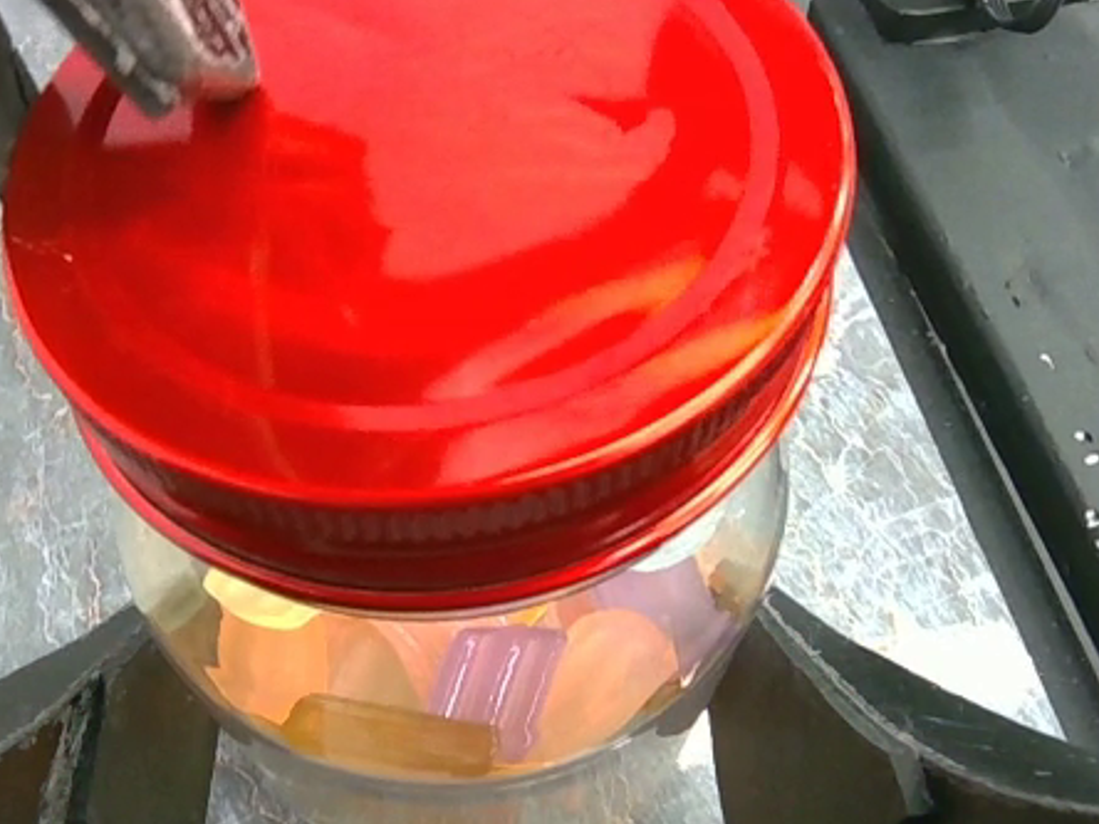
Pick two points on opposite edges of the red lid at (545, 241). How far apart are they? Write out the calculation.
Actual size ≈ 5.7 cm
Opposite edges: (6, 241), (840, 241)
Apparent size = 840 - 6 = 834 px
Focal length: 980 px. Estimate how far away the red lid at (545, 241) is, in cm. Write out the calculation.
Depth = focal length · actual size / apparent size = 980 · 5.7 / 834 = 6.7 cm
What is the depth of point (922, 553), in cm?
19.5
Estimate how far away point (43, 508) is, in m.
0.210
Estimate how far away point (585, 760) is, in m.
0.089
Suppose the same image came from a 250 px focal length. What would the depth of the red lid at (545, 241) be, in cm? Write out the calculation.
Depth = focal length · actual size / apparent size = 250 · 5.7 / 834 = 1.7 cm
